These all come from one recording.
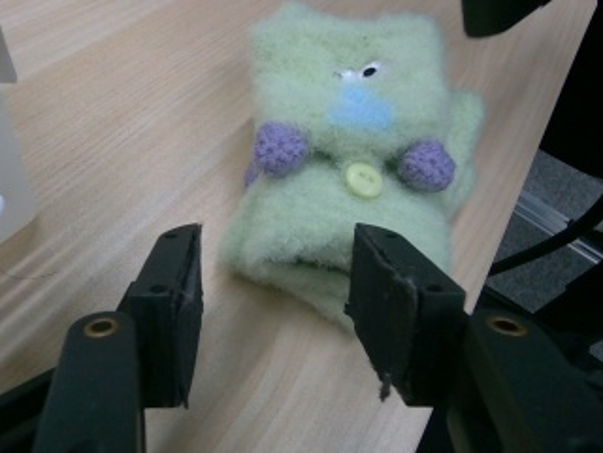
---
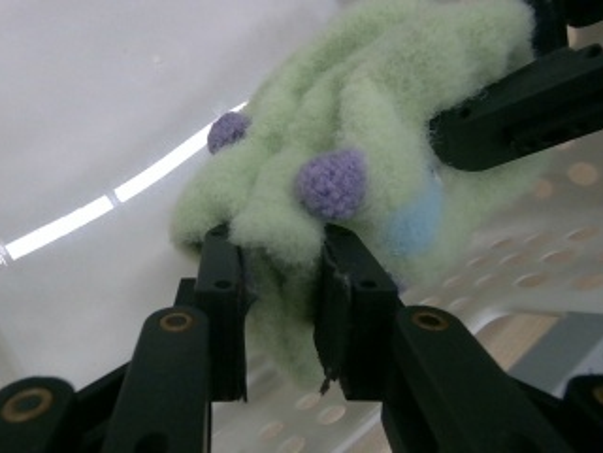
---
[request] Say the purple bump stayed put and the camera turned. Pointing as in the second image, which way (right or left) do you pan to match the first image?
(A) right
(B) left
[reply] (B) left
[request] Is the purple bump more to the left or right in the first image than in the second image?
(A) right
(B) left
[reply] (A) right
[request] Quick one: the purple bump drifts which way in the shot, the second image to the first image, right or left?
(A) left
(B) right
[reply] (B) right
